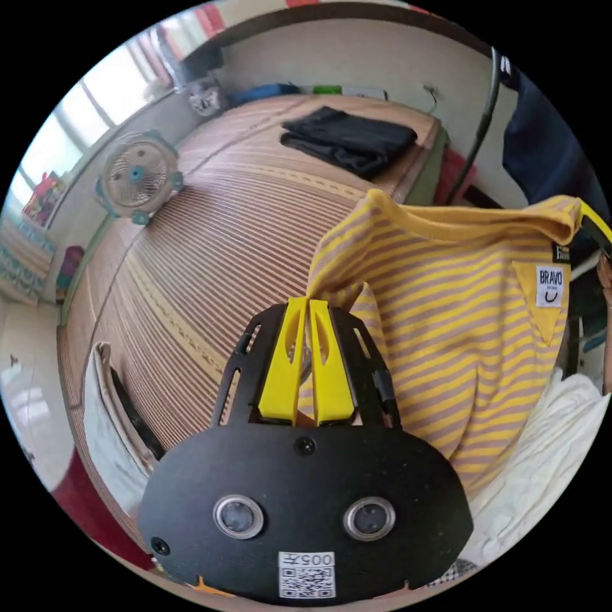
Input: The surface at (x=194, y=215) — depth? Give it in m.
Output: 0.470
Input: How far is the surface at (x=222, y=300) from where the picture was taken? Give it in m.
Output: 0.369
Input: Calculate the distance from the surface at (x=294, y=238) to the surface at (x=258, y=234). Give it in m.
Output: 0.092
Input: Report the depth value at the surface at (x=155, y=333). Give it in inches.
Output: 14.4
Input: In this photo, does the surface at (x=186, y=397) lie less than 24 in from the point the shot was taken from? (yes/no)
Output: Yes
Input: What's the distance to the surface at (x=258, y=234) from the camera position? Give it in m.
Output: 0.403
